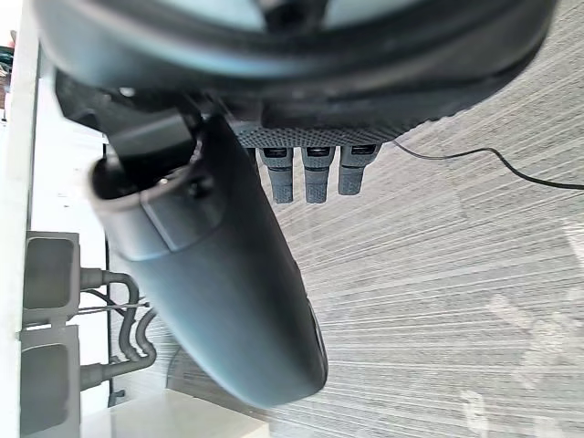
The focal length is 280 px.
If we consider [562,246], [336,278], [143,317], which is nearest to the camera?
[562,246]

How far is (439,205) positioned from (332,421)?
68.3cm

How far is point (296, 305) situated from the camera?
0.201 feet

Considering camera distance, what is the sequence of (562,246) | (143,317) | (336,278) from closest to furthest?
1. (562,246)
2. (336,278)
3. (143,317)

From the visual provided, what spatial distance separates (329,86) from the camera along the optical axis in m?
0.05

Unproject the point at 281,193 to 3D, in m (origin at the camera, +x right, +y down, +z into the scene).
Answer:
(-0.010, -0.019, 0.176)

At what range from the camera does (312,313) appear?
7.5 centimetres

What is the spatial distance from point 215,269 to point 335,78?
3.9cm

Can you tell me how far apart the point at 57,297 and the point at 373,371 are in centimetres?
93.1

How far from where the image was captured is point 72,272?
2.817ft

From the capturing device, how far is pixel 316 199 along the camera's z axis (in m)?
0.19

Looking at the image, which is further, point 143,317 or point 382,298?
point 143,317

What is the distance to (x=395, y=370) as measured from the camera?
669 millimetres

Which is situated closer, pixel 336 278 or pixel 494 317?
pixel 494 317

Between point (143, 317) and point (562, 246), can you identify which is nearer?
point (562, 246)

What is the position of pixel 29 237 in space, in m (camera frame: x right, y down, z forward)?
(-0.779, 0.040, 0.780)

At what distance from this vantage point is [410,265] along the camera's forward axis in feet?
2.14

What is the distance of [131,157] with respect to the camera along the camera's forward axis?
5.1 centimetres

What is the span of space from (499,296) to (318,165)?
0.56 m

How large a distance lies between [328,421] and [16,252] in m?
0.98

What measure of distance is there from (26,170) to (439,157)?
1.10 m

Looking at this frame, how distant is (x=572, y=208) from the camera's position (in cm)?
45.0

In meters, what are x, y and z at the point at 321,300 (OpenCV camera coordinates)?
(0.074, 0.238, 0.844)
